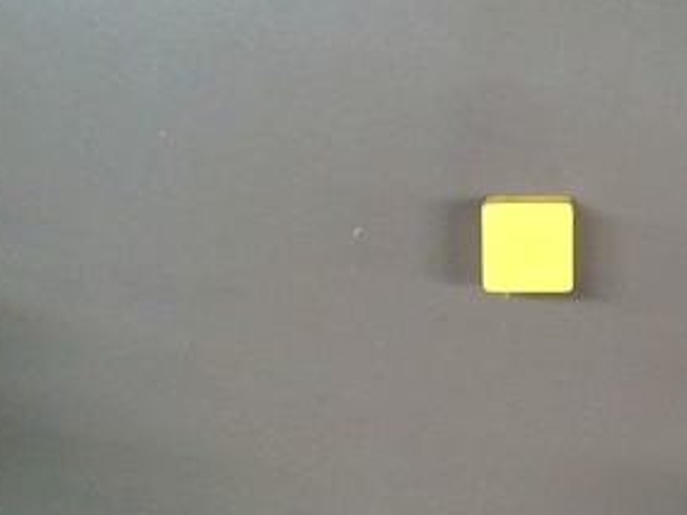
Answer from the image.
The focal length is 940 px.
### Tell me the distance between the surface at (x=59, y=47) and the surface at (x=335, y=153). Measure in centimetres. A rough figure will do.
Roughly 18 centimetres.

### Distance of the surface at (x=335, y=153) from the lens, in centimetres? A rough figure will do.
Roughly 57 centimetres.

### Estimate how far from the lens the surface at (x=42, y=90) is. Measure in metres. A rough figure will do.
Roughly 0.60 metres.

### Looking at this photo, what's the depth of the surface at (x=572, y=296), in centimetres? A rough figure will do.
Roughly 55 centimetres.

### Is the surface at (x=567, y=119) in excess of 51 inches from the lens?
No.

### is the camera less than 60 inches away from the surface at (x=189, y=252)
Yes.

